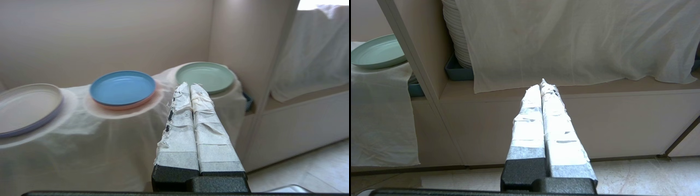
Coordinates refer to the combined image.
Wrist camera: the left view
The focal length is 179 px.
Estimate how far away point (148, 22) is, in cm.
66.5
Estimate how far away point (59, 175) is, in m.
0.417
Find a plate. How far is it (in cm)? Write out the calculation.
Pixel: (204, 77)
Edges: (180, 67), (231, 85)
Span in pixels = sqrt((231 - 180)^2 + (85 - 67)^2) = 54 px
Actual span: about 19.7 cm
Distance from the camera = focal length * actual span / span in pixels = 179 * 19.7 / 54 = 65.3 cm
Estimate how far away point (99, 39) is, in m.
0.641
